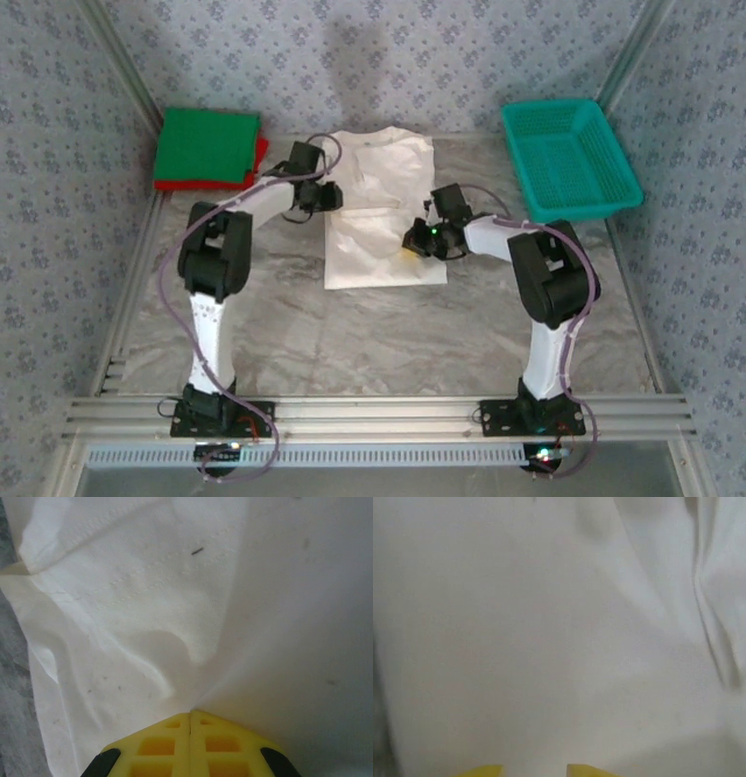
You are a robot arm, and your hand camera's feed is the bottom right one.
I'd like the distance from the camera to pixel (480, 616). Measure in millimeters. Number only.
114
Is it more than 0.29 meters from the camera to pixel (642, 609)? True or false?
False.
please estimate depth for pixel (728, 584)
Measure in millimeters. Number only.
153
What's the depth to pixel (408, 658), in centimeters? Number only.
10.5
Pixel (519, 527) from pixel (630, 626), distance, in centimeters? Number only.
5.1
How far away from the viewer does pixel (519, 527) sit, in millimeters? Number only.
121
